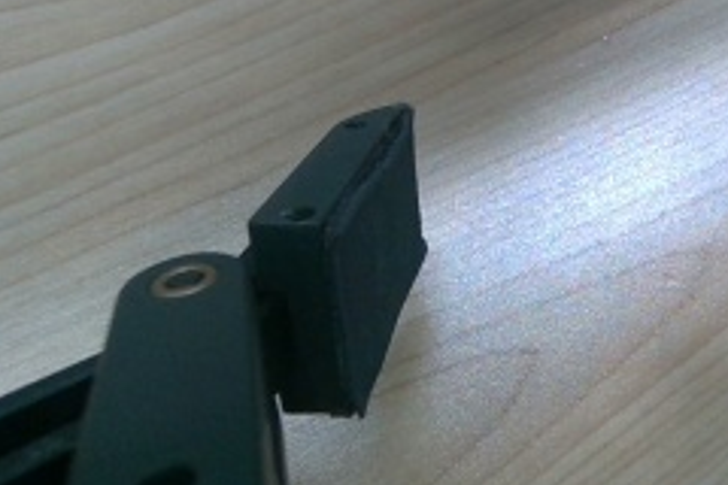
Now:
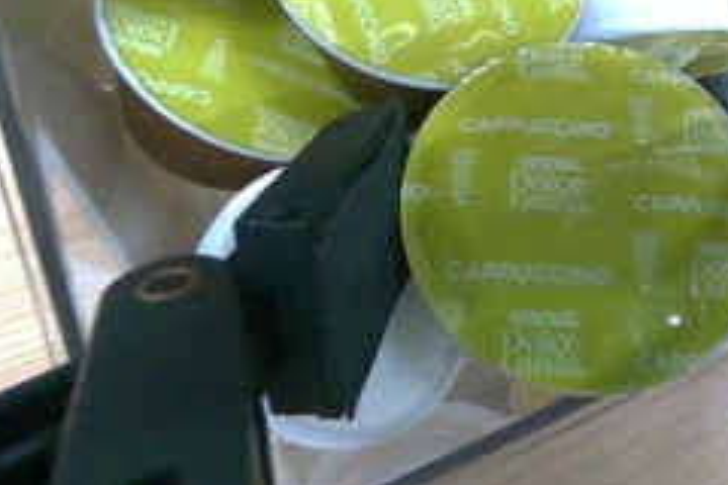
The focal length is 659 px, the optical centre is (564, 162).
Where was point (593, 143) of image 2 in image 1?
out of view
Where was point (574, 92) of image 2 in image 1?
out of view
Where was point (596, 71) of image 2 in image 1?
out of view
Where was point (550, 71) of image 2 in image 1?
out of view
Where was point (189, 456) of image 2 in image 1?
on the gripper
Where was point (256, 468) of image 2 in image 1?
on the gripper
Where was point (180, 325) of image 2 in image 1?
on the gripper
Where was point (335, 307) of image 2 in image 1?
on the gripper
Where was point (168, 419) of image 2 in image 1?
on the gripper
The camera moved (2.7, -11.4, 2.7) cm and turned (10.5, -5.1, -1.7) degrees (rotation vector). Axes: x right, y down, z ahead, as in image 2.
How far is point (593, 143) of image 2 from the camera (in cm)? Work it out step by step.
In image 1: out of view, so can't triangulate
Estimated depth: about 8.8 cm
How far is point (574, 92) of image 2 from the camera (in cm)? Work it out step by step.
In image 1: out of view, so can't triangulate
Estimated depth: about 9.1 cm
